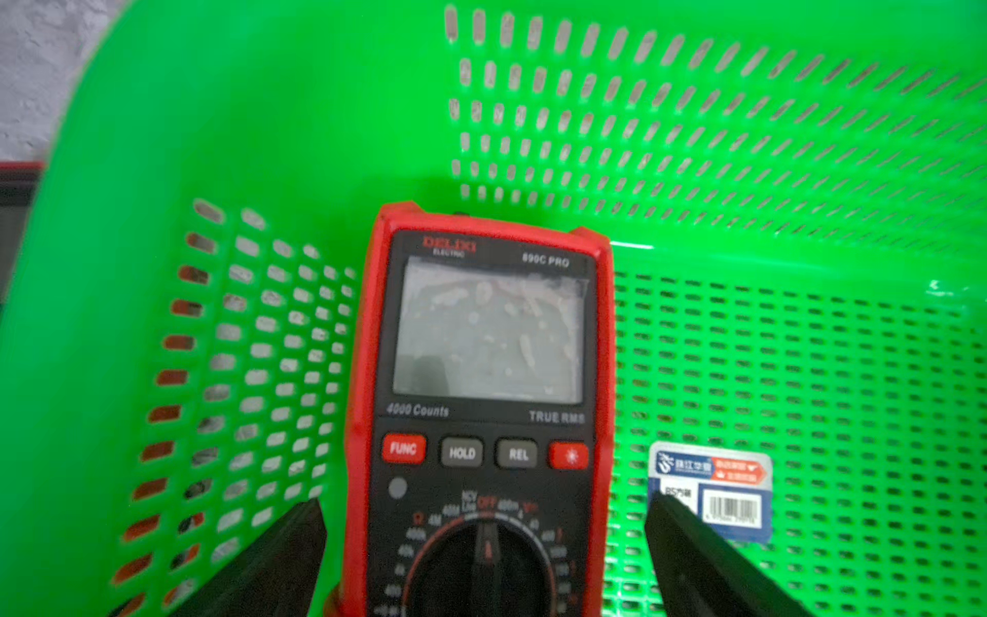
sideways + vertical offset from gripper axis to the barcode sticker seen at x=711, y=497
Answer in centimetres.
right: 9.6 cm, then down: 4.2 cm

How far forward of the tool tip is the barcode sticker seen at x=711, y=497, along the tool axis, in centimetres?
3.6 cm

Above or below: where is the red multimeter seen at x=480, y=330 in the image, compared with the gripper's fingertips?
above

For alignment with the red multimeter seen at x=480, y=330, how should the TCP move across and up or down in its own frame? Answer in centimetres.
left: 0.1 cm, then up: 3.9 cm

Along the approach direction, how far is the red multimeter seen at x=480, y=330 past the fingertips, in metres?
0.026 m

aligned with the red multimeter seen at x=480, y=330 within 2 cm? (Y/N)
N

